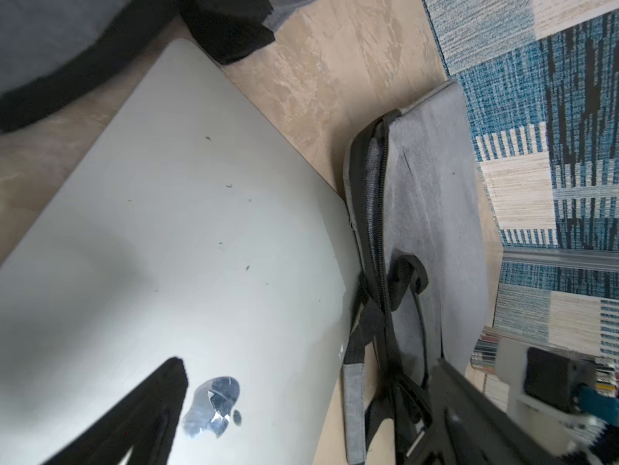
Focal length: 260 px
depth to point (238,327): 15cm
point (527,79) depth estimate: 39cm
distance between point (242,319) and point (471,30): 48cm
straight-line distance point (238,327) to point (111,88): 13cm
